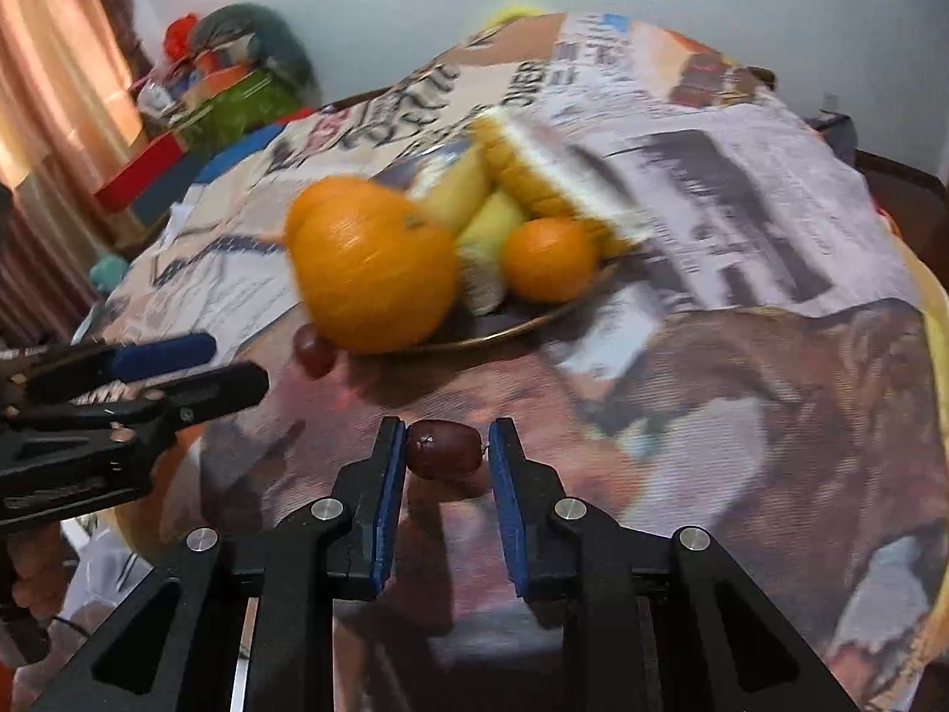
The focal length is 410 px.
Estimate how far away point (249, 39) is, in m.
1.203
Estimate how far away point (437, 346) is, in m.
0.168
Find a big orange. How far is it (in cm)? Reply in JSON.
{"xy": [375, 270], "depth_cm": 13.2}
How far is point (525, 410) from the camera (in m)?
0.150
